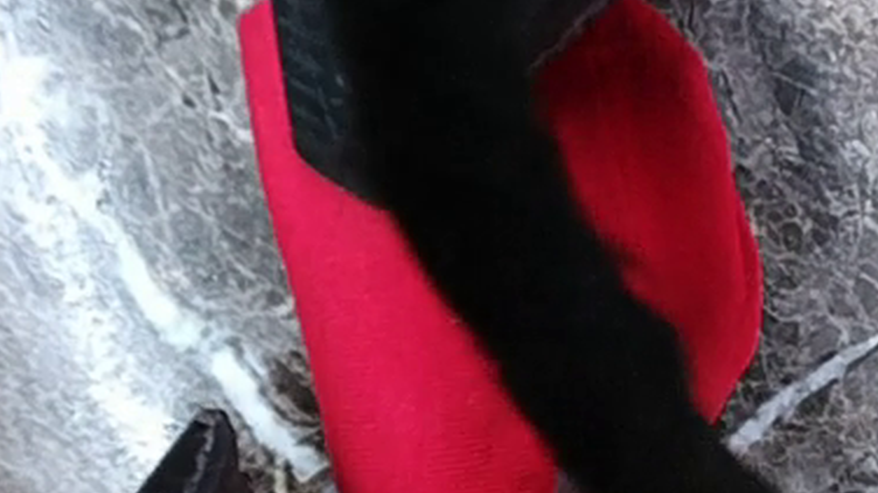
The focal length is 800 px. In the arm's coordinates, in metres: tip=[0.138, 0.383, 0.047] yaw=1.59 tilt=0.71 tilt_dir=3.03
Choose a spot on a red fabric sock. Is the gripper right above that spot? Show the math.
Red fabric sock: pixel (447, 482)
Where the gripper would land: (394, 434)
Offset right in the image ≈ 0.007 m
Offset up in the image ≈ -0.006 m
Image right, in the arm's axes = (cos(yaw), sin(yaw)) = (cos(1.59), sin(1.59)) = (-0.019, 1.000)
Image up, in the arm's axes = (-sin(yaw), cos(yaw)) = (-1.000, -0.019)
Move = offset right × image right + offset up × image up = 0.007 × (-0.019, 1.000) + (-0.006) × (-1.000, -0.019) = (0.006, 0.007) m
Target = tip + move = (0.138, 0.383) + (0.006, 0.007) = (0.144, 0.390) m
Length of the move = √(0.006² + 0.007²) = 0.009 m
Lined up (within 0.02 m)? 0.009 < 0.02, so yes
